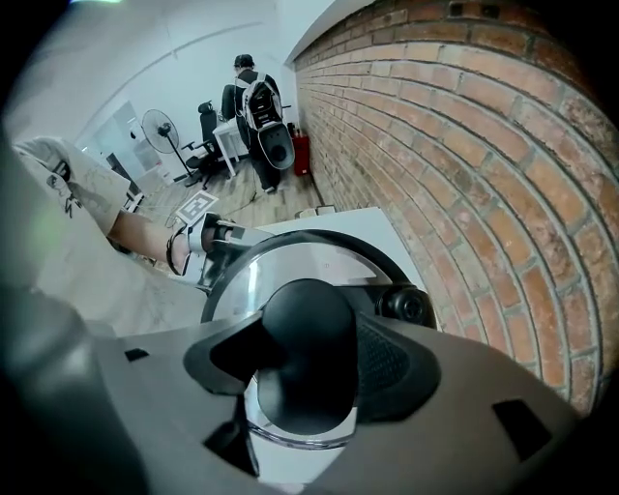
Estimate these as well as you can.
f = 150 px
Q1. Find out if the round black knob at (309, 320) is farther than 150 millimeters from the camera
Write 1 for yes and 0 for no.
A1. 0

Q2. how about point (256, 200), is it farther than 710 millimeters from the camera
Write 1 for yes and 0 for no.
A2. 1

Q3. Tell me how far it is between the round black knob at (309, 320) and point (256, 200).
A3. About 1888 millimeters, straight-line.

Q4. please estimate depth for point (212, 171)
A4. Estimated at 2315 millimeters.

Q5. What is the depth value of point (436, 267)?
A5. About 310 millimeters from the camera.

